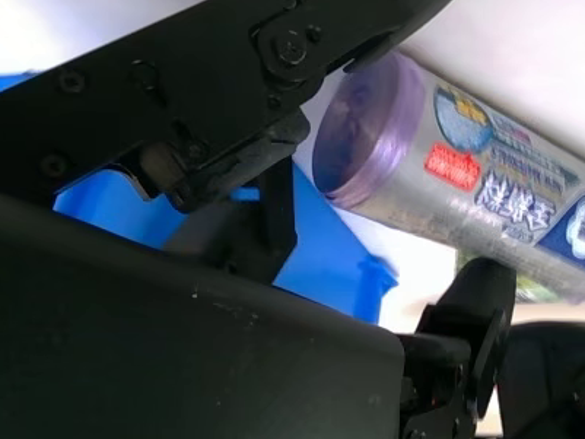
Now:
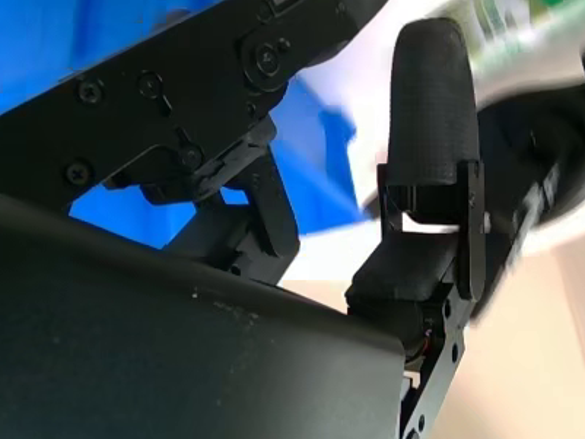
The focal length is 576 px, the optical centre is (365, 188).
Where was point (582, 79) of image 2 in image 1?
out of view
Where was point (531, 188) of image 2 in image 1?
out of view
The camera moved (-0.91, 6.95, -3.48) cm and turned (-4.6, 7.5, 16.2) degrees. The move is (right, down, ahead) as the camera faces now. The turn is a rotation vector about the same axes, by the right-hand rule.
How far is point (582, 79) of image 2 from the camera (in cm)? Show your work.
Same point in image 1: out of view, so can't triangulate
Depth ~ 28.9 cm
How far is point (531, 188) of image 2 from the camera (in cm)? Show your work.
Same point in image 1: out of view, so can't triangulate
Depth ~ 27.5 cm
